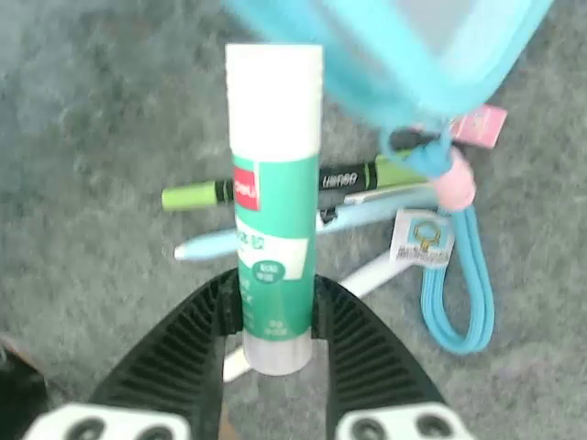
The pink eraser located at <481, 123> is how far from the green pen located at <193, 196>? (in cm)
approx. 13.7 centimetres
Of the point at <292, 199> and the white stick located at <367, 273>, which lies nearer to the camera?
the point at <292, 199>
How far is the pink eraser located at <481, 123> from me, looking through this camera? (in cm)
approx. 18.9 centimetres
